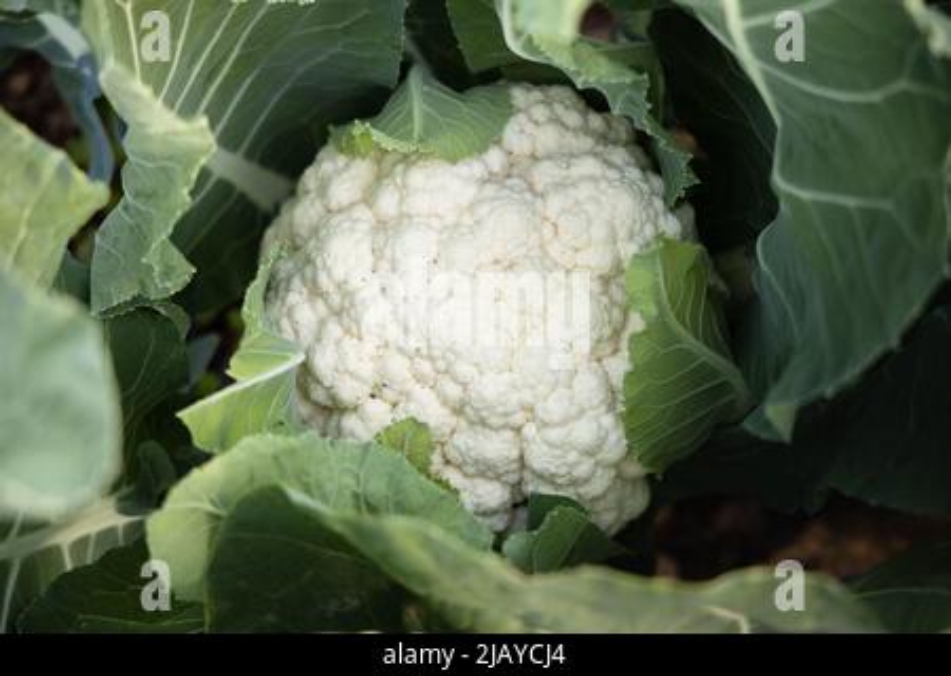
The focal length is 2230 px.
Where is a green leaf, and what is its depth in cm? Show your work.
Location: (584, 590)
Edge pixels: (326, 522), (875, 628)
Span in pixels = sqrt((875 - 326)**2 + (628 - 522)**2) = 559 px
Actual span ~ 19.2 cm
Depth = focal length * actual span / span in pixels = 2230 * 19.2 / 559 = 76.6 cm
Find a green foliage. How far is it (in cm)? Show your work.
Location: (432, 121)
Edge pixels: (337, 134), (510, 110)
Span in pixels = sqrt((510 - 337)**2 + (134 - 110)**2) = 175 px
Actual span ~ 7.0 cm
Depth = focal length * actual span / span in pixels = 2230 * 7.0 / 175 = 89.2 cm
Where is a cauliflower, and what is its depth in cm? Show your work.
Location: (472, 233)
Edge pixels: (430, 157), (607, 529)
Span in pixels = sqrt((607 - 430)**2 + (529 - 157)**2) = 412 px
Actual span ~ 16.7 cm
Depth = focal length * actual span / span in pixels = 2230 * 16.7 / 412 = 90.4 cm
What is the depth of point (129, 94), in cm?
80.4
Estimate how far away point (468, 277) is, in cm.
88.2
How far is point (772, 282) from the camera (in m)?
0.870
